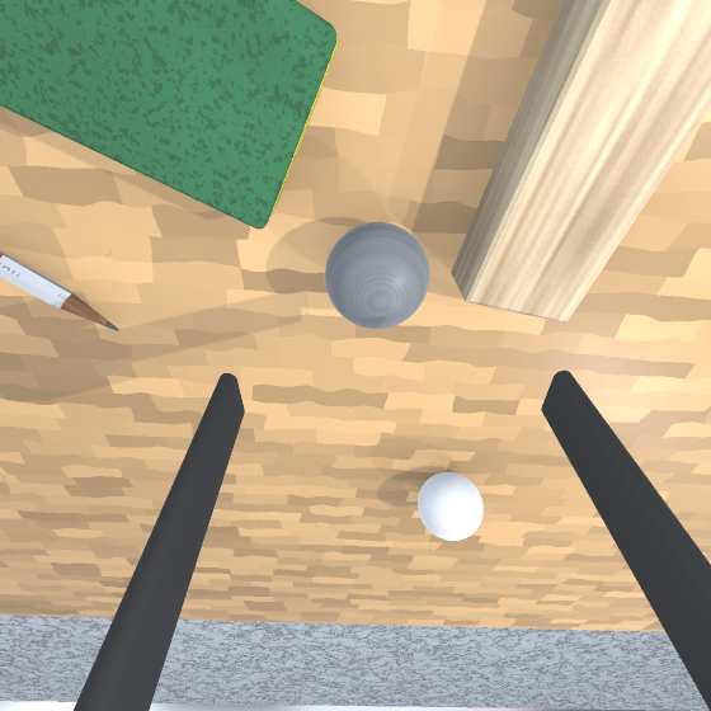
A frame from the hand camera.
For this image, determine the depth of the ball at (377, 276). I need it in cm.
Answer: 12.8 cm.
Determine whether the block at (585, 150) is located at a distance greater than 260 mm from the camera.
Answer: Nope.
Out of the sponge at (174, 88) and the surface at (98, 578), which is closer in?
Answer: The sponge at (174, 88).
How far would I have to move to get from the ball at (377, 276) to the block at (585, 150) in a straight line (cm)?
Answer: 7.1 cm.
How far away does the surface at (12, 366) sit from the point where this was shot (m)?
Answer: 0.198 m.
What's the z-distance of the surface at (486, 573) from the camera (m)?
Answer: 0.339 m.
